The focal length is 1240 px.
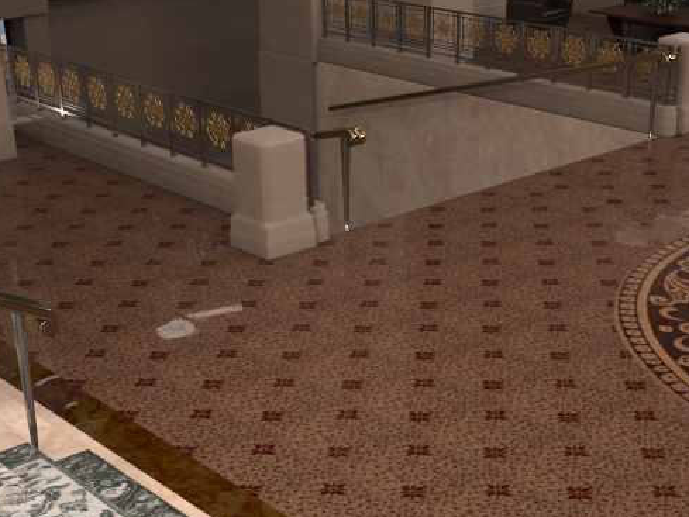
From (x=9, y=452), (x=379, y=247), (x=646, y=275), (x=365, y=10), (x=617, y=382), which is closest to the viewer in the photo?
(x=9, y=452)

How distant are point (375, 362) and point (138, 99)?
436 cm

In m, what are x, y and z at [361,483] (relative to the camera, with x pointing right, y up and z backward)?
(0.08, -1.08, -5.87)

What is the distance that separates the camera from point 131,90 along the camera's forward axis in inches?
876

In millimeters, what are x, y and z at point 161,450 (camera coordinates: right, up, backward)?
(-930, -966, -6228)

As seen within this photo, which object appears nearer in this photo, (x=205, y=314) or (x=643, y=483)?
(x=643, y=483)

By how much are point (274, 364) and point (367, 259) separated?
181cm

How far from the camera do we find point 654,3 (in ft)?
49.4

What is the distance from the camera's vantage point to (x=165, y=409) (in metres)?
6.66

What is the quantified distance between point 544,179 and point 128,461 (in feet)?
17.9

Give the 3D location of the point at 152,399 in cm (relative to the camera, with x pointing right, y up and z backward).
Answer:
(-105, -77, -678)

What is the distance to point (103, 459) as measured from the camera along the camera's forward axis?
5835mm

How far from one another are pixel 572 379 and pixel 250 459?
1.95 m

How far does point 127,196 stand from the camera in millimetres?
10307

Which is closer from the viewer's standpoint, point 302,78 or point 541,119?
point 541,119

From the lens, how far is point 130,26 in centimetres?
2194

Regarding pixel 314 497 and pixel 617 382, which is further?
pixel 617 382

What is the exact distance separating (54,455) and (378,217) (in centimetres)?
944

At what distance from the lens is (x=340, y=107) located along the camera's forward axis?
14769 millimetres

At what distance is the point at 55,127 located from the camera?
1169 cm

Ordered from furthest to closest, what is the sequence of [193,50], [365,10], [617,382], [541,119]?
[193,50]
[365,10]
[541,119]
[617,382]

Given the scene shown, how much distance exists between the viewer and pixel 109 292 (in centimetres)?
830

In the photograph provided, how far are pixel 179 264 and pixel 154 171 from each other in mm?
1964
